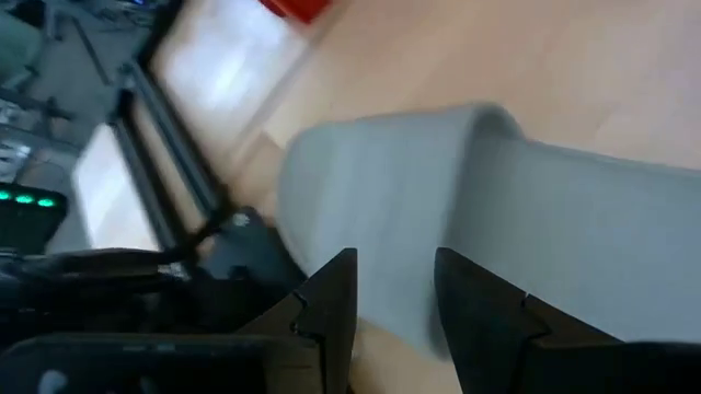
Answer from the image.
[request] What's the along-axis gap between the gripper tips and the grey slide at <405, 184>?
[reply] 3.2 centimeters
